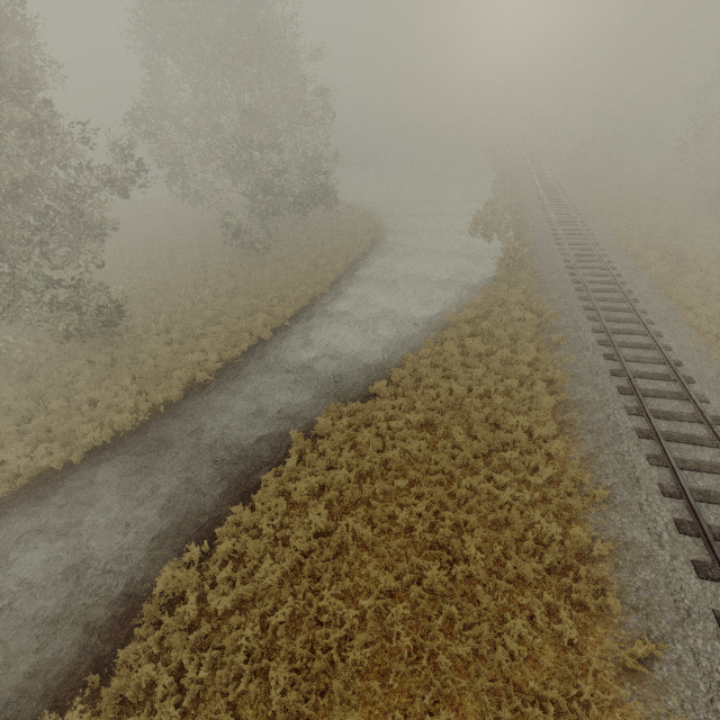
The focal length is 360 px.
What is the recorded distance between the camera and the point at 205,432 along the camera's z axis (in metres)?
13.5

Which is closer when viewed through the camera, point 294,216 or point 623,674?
point 623,674

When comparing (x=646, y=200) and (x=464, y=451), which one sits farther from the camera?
(x=646, y=200)

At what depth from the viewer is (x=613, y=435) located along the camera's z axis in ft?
36.1

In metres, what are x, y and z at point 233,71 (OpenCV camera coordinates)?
(-7.59, -17.30, 21.58)

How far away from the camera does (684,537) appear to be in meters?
8.34

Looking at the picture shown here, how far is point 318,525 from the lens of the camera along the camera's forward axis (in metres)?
9.82

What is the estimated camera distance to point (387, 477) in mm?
11078

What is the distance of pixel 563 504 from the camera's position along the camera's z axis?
9.80 m

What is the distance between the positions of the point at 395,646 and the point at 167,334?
18.1 meters

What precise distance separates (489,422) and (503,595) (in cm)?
539

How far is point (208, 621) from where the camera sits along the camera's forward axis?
8391 mm

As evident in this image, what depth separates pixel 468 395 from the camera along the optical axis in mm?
13336

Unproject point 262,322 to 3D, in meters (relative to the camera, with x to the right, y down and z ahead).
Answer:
(-5.09, -1.97, 18.83)

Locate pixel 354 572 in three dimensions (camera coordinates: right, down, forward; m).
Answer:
(-0.13, 5.30, 8.99)

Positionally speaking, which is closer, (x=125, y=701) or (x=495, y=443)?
(x=125, y=701)

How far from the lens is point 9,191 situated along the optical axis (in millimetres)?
12766

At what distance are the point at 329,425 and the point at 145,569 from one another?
21.0ft

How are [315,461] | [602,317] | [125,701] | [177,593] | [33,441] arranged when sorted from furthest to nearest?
[602,317]
[33,441]
[315,461]
[177,593]
[125,701]

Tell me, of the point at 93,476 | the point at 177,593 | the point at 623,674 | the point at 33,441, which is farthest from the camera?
the point at 33,441
